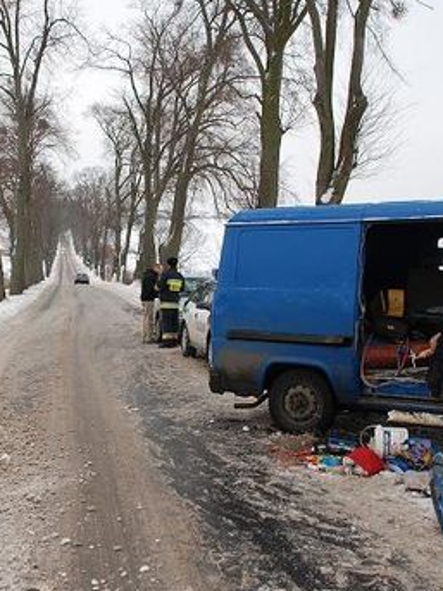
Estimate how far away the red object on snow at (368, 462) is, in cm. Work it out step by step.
Endpoints: (353, 448), (378, 473)
Actual span ≈ 31.4 cm
Apparent span = √((378 − 353)² + (473 − 448)²) = 35 px
Focal length ≈ 670 px
Depth = focal length × actual span ÷ apparent span = 670 × 31.4 ÷ 35 = 601.1 cm
